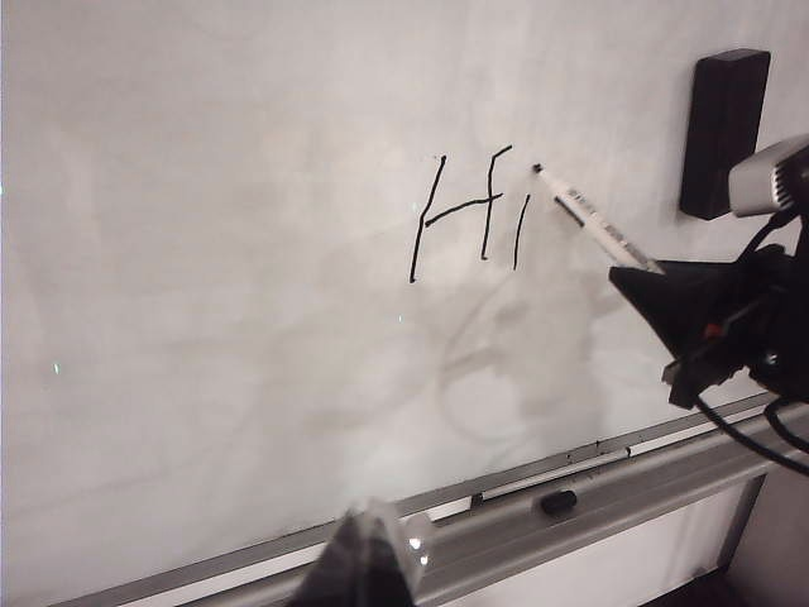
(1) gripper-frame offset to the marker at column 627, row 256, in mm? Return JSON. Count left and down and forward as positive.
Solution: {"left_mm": -146, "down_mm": -39, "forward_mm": 187}
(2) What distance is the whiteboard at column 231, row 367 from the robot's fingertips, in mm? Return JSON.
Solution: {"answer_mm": 179}
